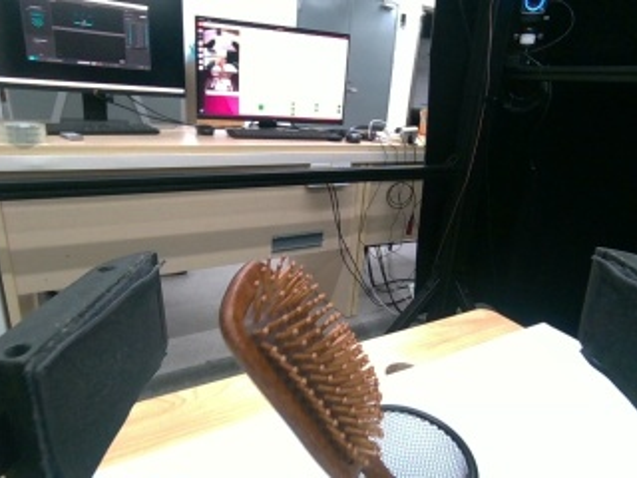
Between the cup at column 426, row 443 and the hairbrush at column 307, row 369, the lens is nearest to the hairbrush.
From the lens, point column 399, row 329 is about 5.1 ft away.
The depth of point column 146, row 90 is 5.1 ft.
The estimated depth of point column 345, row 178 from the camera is 4.1 ft.
